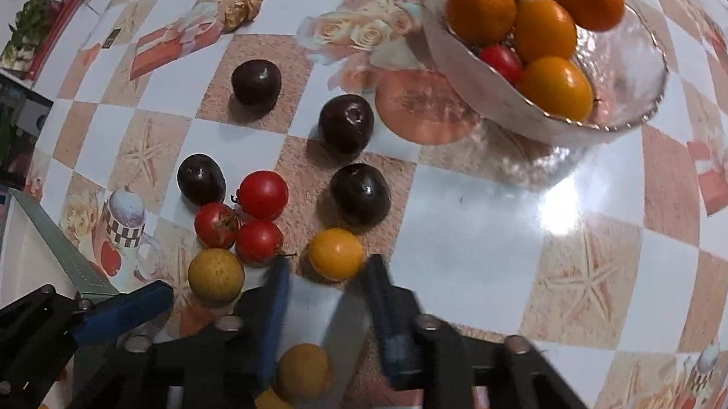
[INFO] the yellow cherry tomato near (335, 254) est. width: 2.3 centimeters
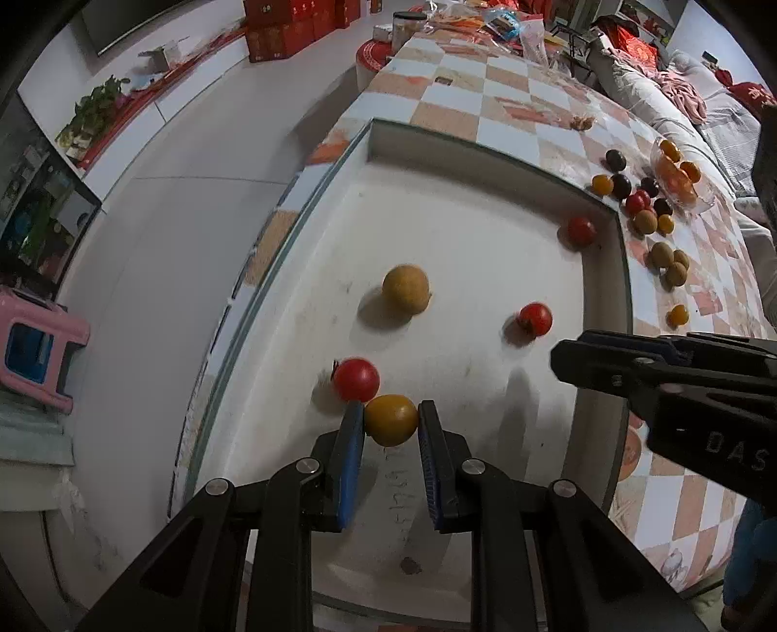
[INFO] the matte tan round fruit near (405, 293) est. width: 2.6 centimeters
